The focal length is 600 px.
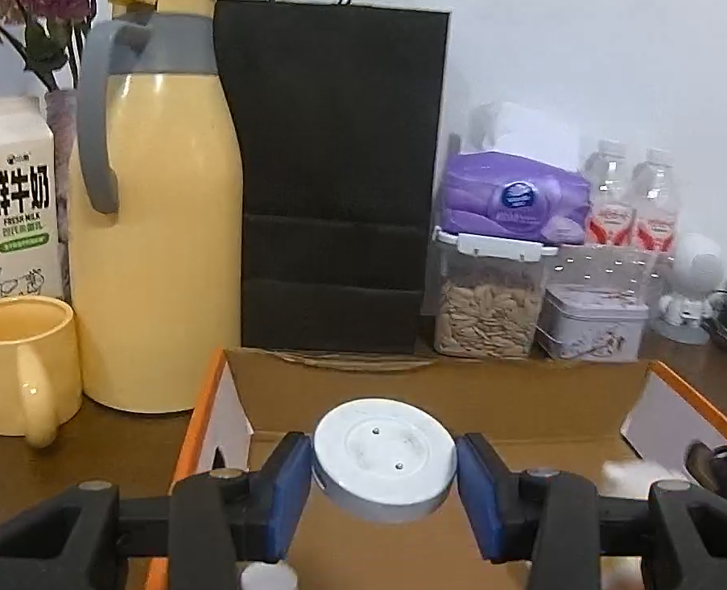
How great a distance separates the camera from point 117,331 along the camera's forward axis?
0.41 metres

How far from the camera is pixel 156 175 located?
38.1 cm

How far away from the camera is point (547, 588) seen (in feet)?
0.22

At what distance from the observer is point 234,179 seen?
1.422 ft

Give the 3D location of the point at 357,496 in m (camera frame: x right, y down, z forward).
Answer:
(-0.002, 0.044, 0.128)

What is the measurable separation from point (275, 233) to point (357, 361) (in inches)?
7.61

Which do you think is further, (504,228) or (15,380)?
(504,228)

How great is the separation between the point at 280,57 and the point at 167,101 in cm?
15.8

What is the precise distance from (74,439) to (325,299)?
0.876 ft

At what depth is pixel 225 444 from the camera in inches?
13.18

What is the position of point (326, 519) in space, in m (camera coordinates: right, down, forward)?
(-0.023, 0.134, 0.341)

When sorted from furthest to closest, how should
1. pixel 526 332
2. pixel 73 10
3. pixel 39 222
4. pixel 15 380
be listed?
pixel 526 332 > pixel 39 222 > pixel 73 10 > pixel 15 380

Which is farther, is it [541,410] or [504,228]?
[504,228]

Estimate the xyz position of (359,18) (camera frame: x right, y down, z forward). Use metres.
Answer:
(-0.005, -0.244, 0.492)

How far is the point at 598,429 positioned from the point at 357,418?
0.35 meters

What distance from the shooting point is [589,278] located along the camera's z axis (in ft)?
2.13

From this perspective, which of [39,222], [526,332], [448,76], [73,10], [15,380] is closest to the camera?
[15,380]

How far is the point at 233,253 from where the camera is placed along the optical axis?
450 millimetres

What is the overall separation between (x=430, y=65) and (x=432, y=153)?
0.261 ft

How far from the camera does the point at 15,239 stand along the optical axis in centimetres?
46.2

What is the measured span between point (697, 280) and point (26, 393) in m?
0.70

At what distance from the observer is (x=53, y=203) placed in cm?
48.3

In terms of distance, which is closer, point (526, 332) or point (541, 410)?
point (541, 410)
